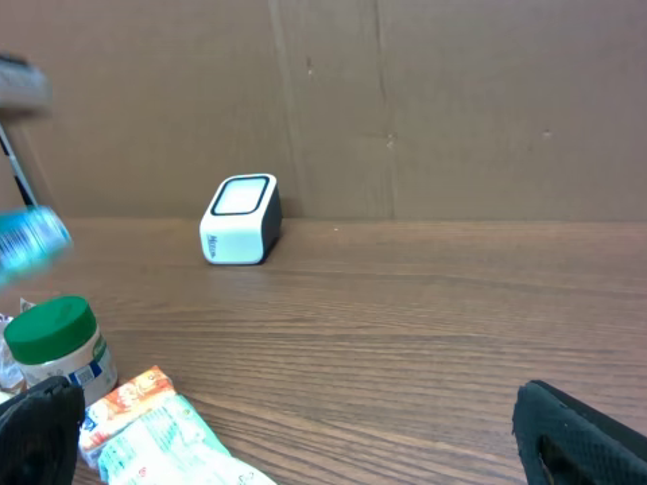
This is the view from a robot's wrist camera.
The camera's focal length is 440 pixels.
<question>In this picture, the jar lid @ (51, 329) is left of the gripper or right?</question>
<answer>Left</answer>
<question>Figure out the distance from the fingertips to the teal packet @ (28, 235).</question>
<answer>19.9 cm</answer>
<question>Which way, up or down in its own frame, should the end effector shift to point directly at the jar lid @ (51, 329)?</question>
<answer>Down</answer>
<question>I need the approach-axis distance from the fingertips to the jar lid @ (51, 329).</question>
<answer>21.0 cm</answer>
